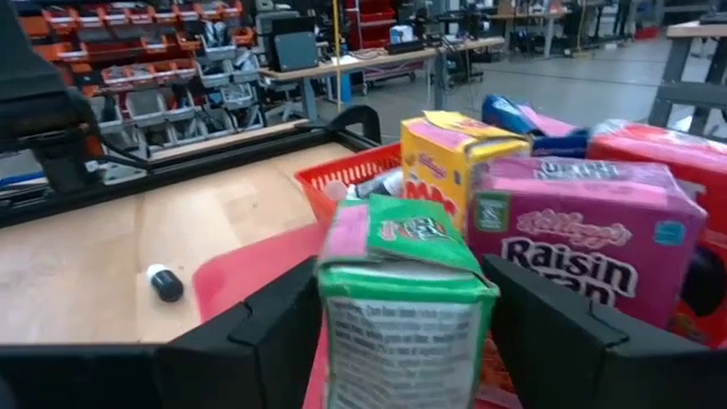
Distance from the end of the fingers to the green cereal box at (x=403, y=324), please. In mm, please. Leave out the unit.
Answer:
30
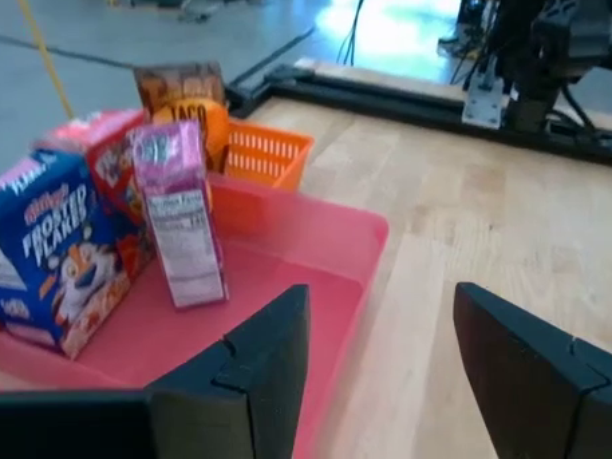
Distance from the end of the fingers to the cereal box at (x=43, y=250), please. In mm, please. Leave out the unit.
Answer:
229
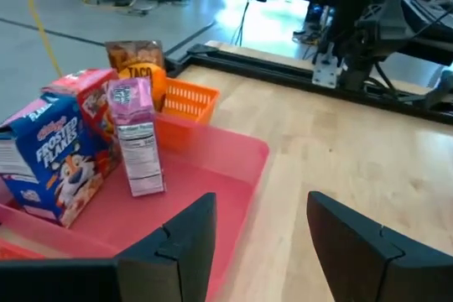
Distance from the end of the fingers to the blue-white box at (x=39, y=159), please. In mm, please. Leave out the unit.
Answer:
218
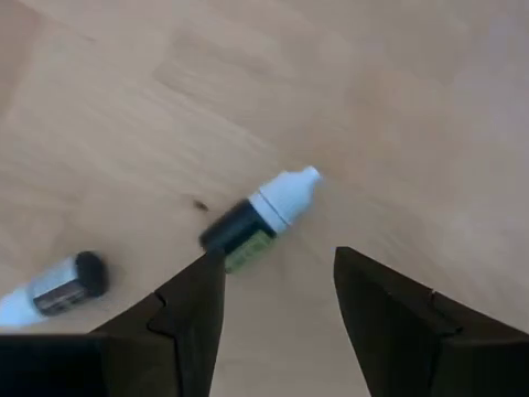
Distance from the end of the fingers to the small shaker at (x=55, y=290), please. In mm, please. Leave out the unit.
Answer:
89
